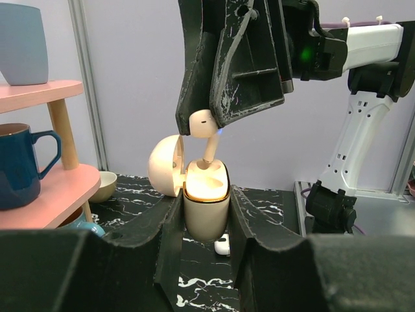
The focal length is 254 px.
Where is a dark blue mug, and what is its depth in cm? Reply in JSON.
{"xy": [19, 170], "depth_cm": 35.1}
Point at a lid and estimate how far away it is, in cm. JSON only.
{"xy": [166, 165], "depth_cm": 11.2}
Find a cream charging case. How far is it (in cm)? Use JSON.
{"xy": [206, 203], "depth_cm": 11.1}
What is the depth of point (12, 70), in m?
0.365
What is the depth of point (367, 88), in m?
0.442
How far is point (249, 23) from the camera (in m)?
0.167
